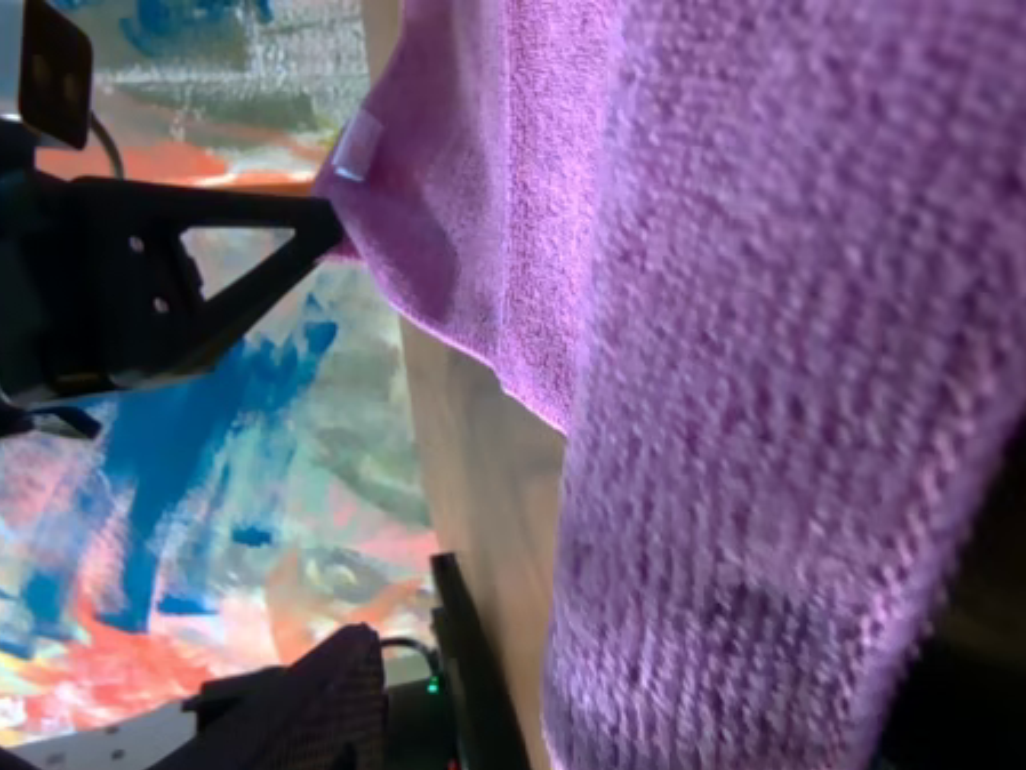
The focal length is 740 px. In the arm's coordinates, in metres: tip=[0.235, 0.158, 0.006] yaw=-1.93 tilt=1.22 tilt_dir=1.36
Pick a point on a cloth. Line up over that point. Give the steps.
Cloth: at (743, 215)
Where the gripper would land: (581, 680)
Gap right in the picture: about 0.002 m
Gap up in the picture: about 0.060 m
Picture right, in the arm's axes = (cos(yaw), sin(yaw)) = (cos(-1.93), sin(-1.93)) = (-0.352, -0.936)
Picture up, in the arm's axes = (-sin(yaw), cos(yaw)) = (0.936, -0.352)
Move = gap right * picture right + gap up * picture up = 0.002 * (-0.352, -0.936) + 0.060 * (0.936, -0.352) = (0.055, -0.023) m
Goal = tip + move = (0.235, 0.158) + (0.055, -0.023) = (0.290, 0.135) m
Distance to move = sqrt(0.055^2 + (-0.023)^2) = 0.060 m
Lined up already (within 0.02 m)? 0.060 >= 0.02, so no
